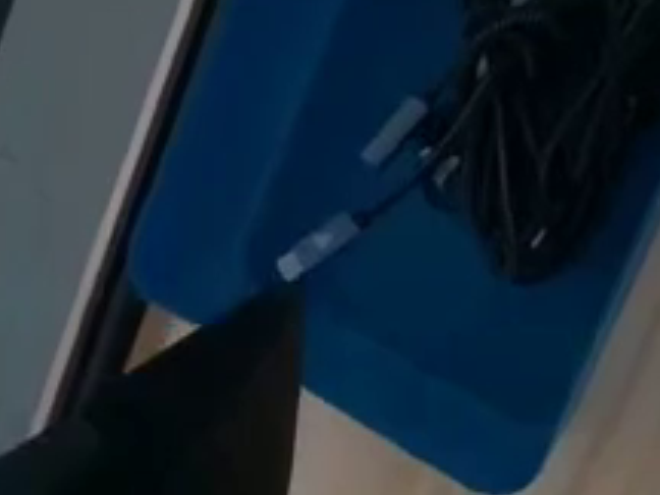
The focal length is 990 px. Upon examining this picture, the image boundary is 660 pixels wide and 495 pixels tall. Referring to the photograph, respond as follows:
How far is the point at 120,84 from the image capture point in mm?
1597

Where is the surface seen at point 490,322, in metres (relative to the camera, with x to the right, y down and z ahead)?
(0.067, 0.031, 0.408)

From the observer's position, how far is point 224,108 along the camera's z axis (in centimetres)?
42.0

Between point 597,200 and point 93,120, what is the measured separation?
1.344 metres

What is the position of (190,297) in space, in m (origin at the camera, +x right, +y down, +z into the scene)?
(-0.059, 0.021, 0.438)

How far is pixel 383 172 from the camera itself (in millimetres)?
431

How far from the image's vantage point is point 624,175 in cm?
38.1

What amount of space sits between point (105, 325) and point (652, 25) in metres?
0.288

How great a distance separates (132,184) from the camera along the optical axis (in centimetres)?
47.9

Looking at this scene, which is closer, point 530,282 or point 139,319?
point 530,282

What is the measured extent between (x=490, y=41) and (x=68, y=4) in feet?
4.657

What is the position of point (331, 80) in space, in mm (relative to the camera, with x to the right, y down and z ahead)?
(1, -75, 445)

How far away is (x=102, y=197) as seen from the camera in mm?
1602

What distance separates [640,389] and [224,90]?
0.207 meters

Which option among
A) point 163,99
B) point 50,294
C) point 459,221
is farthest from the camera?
point 50,294

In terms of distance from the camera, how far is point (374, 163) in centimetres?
42.8

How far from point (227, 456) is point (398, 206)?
353 millimetres

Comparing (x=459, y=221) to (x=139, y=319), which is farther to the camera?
(x=139, y=319)

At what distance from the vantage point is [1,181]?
170.2 centimetres

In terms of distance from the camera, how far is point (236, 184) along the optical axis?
44.9 cm

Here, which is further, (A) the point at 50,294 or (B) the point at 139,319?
(A) the point at 50,294

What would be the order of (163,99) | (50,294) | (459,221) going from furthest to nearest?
(50,294), (163,99), (459,221)

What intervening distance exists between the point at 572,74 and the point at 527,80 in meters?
0.018
